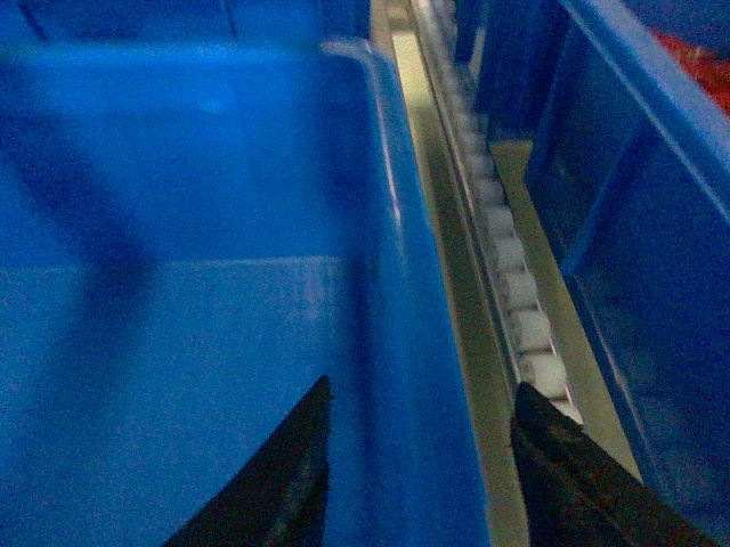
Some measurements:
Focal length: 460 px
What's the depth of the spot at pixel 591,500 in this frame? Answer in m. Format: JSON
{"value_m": 0.069}
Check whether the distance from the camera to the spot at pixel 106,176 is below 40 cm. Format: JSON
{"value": true}
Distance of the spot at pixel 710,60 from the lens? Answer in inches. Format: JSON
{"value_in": 15.3}
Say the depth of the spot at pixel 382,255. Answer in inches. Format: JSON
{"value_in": 6.9}
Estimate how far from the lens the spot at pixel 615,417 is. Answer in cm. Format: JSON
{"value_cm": 29.4}
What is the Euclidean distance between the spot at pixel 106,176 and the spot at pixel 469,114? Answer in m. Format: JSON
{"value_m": 0.371}
